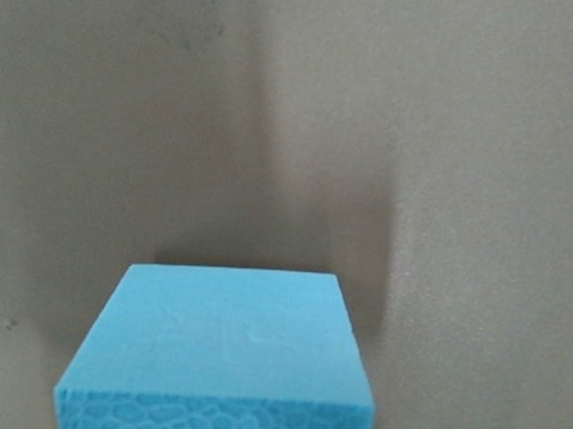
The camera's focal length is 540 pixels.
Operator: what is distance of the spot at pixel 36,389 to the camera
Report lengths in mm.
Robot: 167
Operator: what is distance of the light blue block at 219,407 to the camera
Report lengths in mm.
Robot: 96
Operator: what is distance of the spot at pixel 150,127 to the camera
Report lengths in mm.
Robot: 145
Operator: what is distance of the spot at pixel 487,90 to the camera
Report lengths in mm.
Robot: 143
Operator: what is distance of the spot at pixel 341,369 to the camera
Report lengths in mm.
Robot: 107
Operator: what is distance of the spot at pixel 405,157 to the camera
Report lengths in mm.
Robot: 147
